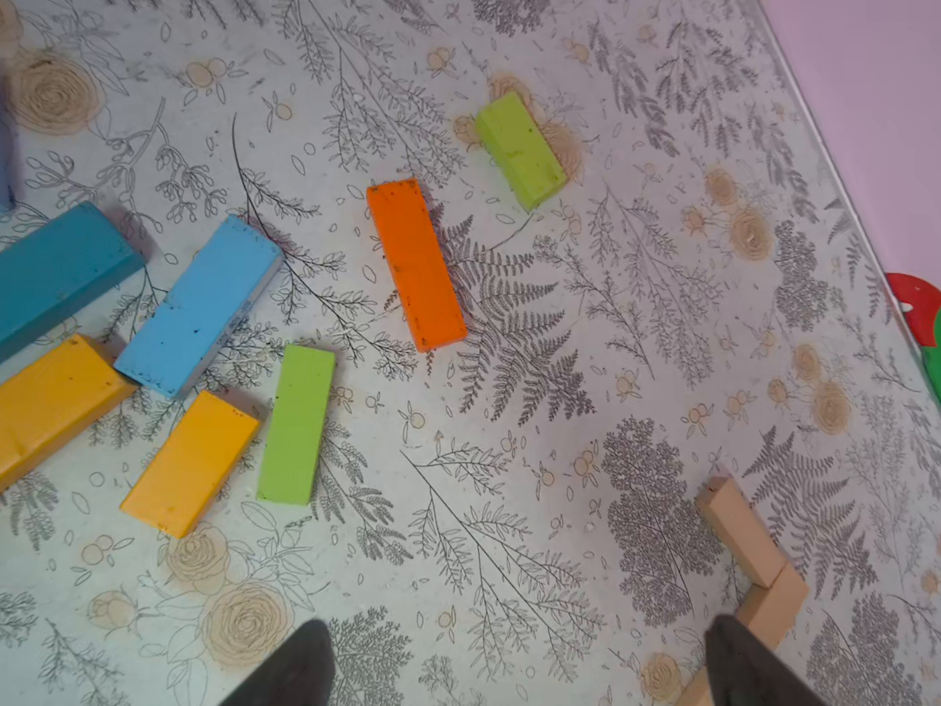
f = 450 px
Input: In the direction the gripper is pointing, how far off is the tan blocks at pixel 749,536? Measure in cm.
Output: 17.9 cm
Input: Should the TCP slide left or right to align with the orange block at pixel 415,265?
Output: left
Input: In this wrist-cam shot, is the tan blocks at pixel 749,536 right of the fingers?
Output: yes
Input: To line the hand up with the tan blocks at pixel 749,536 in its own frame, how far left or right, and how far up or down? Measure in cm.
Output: 16.1 cm to the right, then 13.6 cm down
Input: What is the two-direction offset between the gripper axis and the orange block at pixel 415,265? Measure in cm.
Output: 5.9 cm to the left, then 3.4 cm up
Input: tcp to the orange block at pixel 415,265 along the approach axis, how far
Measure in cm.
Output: 19.6 cm
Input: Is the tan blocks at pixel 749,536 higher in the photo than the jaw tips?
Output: yes
